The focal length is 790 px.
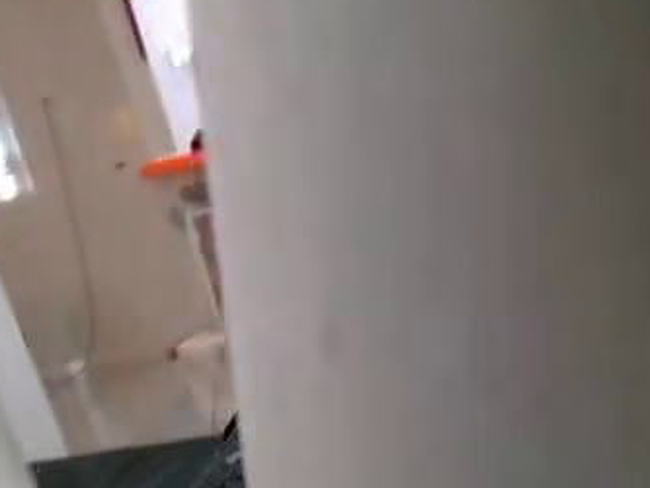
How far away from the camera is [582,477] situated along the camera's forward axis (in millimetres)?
48

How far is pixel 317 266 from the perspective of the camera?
0.161 ft

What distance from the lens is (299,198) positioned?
0.159ft

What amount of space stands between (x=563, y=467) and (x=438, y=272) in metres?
0.015

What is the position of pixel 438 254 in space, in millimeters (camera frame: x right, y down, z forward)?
(7, 1, 45)

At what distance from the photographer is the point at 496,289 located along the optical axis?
0.147 ft

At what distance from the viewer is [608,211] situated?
0.042m

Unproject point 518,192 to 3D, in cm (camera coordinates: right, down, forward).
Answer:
(1.1, -0.3, 4.3)

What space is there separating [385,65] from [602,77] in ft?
0.038

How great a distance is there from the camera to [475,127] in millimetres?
43

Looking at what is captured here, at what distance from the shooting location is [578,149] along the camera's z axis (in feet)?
0.136

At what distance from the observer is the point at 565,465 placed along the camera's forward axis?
0.048m

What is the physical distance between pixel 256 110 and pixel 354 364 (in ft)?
0.055

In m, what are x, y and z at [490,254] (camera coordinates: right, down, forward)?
(0.009, 0.001, 0.044)

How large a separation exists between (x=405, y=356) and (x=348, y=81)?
1.7 centimetres

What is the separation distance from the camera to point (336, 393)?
51 mm
